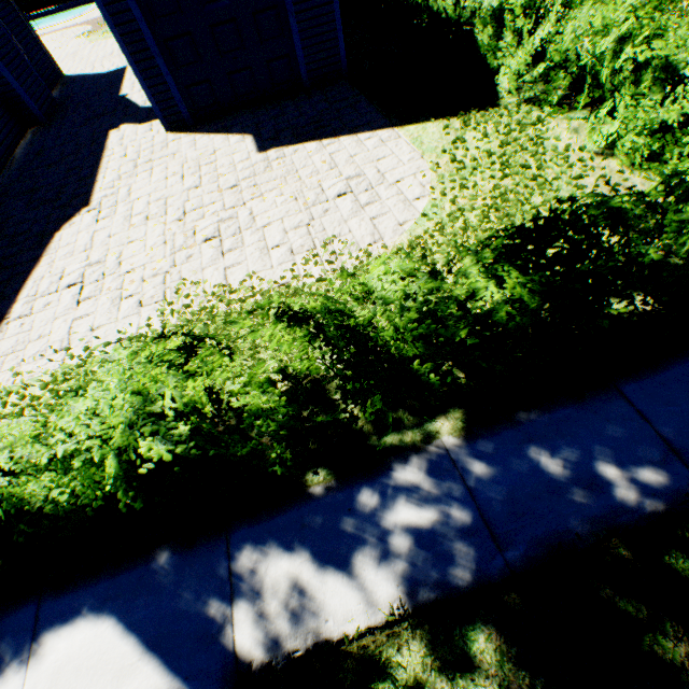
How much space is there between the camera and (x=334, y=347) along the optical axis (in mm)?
2588

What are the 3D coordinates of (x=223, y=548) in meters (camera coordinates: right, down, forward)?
(-1.10, 1.86, 3.14)

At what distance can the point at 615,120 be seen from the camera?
5.93m

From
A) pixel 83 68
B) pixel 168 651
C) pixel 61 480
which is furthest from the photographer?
pixel 83 68

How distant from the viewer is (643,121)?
4.88 metres

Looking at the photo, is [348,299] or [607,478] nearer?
[607,478]

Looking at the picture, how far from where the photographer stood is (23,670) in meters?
2.87

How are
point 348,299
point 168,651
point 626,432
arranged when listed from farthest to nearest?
point 348,299
point 626,432
point 168,651

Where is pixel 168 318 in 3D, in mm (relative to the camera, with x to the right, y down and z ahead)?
(-2633, -394, 5152)

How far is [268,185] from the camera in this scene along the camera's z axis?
6.88 metres

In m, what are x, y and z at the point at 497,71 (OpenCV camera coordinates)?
(3.40, -6.05, 7.64)

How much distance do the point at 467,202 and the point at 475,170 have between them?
923 mm

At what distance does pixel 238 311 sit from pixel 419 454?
3122 millimetres

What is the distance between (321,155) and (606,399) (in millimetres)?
6673

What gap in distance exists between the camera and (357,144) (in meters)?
7.23

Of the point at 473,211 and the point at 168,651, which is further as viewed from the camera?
the point at 473,211

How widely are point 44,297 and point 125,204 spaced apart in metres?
2.70

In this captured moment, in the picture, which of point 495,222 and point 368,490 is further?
point 495,222

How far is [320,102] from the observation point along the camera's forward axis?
8.81m

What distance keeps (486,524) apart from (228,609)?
2268mm

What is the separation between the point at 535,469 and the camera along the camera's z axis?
3.09 m

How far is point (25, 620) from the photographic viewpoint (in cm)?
307

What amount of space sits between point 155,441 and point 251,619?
1.76 meters
